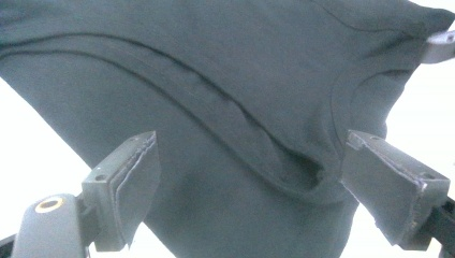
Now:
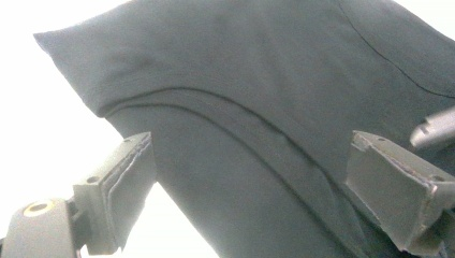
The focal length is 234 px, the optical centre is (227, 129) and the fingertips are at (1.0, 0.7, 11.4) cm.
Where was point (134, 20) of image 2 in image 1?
out of view
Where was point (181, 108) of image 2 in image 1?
[83, 53]
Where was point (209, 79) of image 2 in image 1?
[116, 24]
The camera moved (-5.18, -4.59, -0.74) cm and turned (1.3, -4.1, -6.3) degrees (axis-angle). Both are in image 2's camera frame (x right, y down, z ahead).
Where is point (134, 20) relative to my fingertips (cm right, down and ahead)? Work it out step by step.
In image 1: out of view, so can't triangulate
Depth ≈ 21.7 cm
Right of the camera = (x − centre x) × depth ÷ focal length = (134 − 227) × 21.7 ÷ 234 = -8.6 cm
Down from the camera = (y − centre y) × depth ÷ focal length = (20 − 129) × 21.7 ÷ 234 = -10.1 cm
From the fingertips = (right, down, depth) − fingertips = (-8.6, -10.1, 21.7) − (1.0, 0.7, 11.4) = (-9.6, -10.8, 10.3) cm
Would the fingertips close on that exact spot? no
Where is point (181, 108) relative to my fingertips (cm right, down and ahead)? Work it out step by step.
In image 1: (83, 53)
Lens distortion: small
Corrected for the turn = (83, 53) rotated by (-1.3, 4.1, 6.3) degrees = (114, 48)
Disparity in x = 114 − 181 = -67 px
Pixels from centre = 114 − 227 = -113 px
Depth = (focal length × move right − pixels from centre × move ahead) ÷ disparity = (234 × (-5.18) − (-113) × (-0.74)) ÷ (-67) = (-1212.12 − 83.62) ÷ (-67) = -1295.74 ÷ (-67) = 19.3 cm
Right of the camera = (x − centre x) × depth ÷ focal length = (181 − 227) × 19.3 ÷ 234 = -3.8 cm
Down from the camera = (y − centre y) × depth ÷ focal length = (108 − 129) × 19.3 ÷ 234 = -1.7 cm
From the fingertips = (right, down, depth) − fingertips = (-3.8, -1.7, 19.3) − (1.0, 0.7, 11.4) = (-4.8, -2.4, 7.9) cm
Would the fingertips close on that exact spot? no
